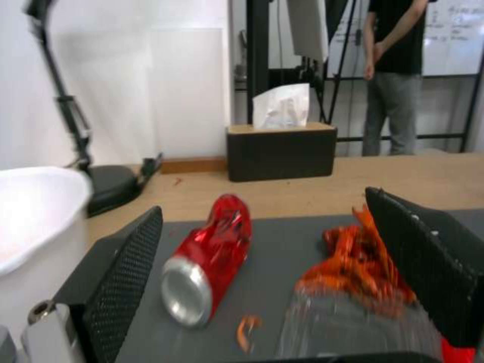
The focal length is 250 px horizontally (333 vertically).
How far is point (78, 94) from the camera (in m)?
0.572
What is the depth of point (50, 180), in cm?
29.7
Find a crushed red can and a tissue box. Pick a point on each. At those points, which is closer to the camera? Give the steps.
Crushed red can: pixel (202, 267), depth ≈ 22.3 cm
Tissue box: pixel (298, 152), depth ≈ 51.1 cm
Comparison: 22.3 < 51.1
Answer: crushed red can
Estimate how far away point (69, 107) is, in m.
0.449
